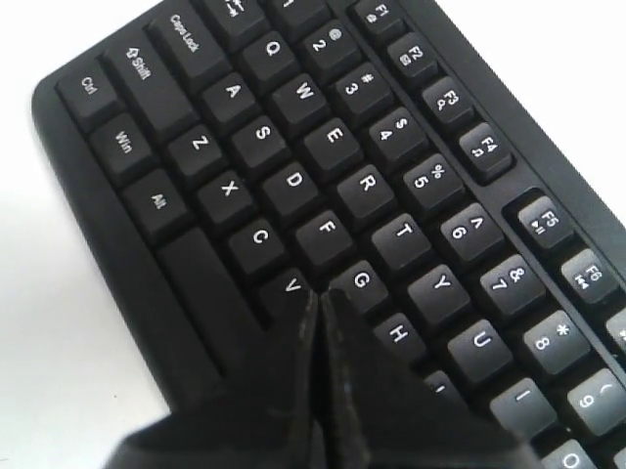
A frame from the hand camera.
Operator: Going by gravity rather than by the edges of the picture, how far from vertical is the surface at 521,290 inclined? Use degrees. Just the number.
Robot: 88
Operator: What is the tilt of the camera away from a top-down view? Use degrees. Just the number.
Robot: 9
